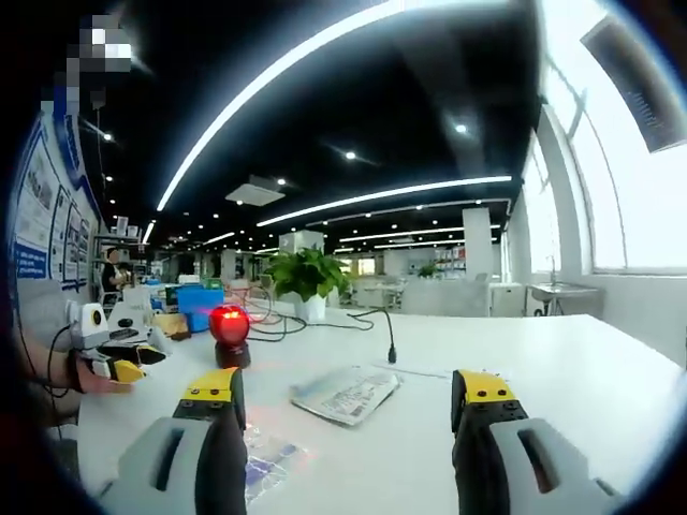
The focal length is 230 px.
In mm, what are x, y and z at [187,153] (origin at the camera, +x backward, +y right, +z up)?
(-2226, -2358, 1544)

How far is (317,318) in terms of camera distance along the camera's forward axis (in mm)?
950

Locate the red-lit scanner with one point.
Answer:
(227, 334)

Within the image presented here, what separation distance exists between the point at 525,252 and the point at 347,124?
3792 mm

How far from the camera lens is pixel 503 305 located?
2338 millimetres

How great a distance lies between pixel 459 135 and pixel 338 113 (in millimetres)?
1721

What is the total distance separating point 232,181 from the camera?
12.127 feet

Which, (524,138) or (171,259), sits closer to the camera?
(524,138)

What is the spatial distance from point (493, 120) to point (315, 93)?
90.48 inches

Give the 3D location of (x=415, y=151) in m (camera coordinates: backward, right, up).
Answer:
(-3.143, 0.918, 1.755)

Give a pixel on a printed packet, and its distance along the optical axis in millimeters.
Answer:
(346, 393), 321 millimeters

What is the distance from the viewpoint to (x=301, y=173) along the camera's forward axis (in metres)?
3.748

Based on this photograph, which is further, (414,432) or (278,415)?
(278,415)

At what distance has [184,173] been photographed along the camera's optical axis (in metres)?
2.579

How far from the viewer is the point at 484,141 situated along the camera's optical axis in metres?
2.633

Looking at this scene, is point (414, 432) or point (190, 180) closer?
point (414, 432)

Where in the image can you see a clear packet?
(268,459)

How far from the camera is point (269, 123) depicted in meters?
2.426

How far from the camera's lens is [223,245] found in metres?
5.408

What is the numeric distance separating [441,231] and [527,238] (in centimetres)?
212.9
